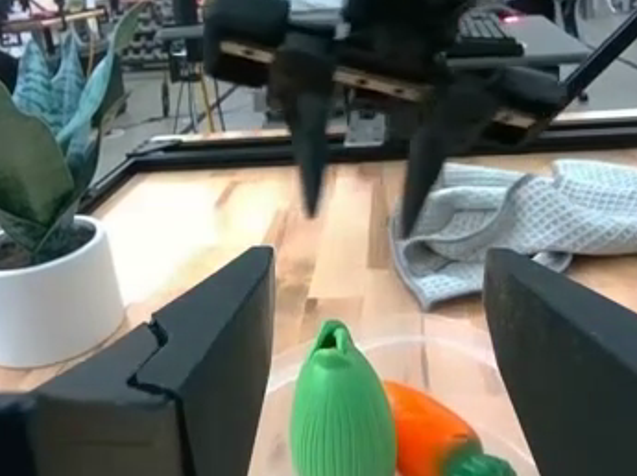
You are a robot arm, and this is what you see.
Prompt: What lateral and vertical jog brings the TCP onto the line toward the green toy (inches)?
Response: left by 0.1 in, down by 4.9 in

Prompt: How far in the gripper's pointing direction does the green toy lie beyond the fingertips (inches)?
Response: ~3.7 in

